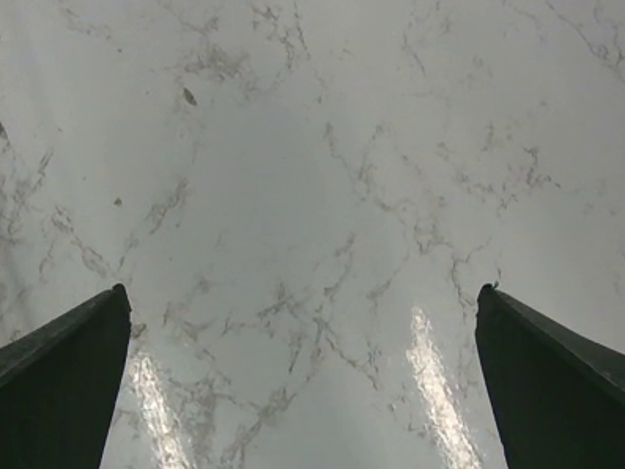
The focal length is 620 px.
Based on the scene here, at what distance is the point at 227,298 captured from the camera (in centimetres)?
38.0

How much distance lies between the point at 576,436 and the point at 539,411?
0.015 m

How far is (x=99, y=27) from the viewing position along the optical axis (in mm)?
398

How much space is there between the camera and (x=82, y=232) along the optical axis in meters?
0.389

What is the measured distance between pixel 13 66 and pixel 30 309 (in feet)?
0.524

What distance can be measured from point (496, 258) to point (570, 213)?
5.2 cm

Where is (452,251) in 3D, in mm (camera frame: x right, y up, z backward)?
(84, -10, -372)

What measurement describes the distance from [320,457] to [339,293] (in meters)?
0.098

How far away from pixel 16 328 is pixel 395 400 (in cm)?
24.1

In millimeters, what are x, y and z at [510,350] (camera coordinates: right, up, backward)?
(40, -23, -125)

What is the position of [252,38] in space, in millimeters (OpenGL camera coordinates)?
(-38, 125, -390)

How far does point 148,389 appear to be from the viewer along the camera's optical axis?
38.0 centimetres

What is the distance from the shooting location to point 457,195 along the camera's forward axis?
374 mm

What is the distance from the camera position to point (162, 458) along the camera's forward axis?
37.7 cm

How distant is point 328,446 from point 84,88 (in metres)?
0.273

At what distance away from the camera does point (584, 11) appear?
37.6cm

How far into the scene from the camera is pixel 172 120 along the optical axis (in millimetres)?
390

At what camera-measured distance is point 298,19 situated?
388 millimetres
